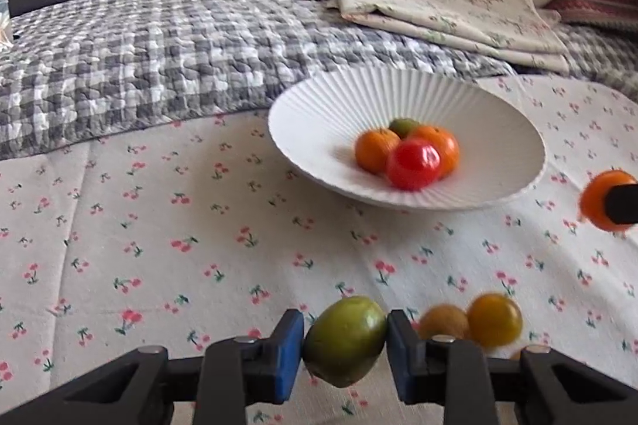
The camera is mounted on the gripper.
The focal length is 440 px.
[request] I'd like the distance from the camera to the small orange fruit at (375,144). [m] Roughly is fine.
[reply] 0.31 metres
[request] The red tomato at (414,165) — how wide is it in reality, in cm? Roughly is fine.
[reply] 4 centimetres
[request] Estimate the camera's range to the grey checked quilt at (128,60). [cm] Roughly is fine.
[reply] 37 centimetres
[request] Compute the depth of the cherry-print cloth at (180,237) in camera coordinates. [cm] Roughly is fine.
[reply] 27 centimetres
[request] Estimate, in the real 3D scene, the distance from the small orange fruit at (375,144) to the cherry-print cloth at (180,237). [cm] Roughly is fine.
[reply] 15 centimetres
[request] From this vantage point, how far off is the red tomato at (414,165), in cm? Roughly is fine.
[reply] 28 centimetres
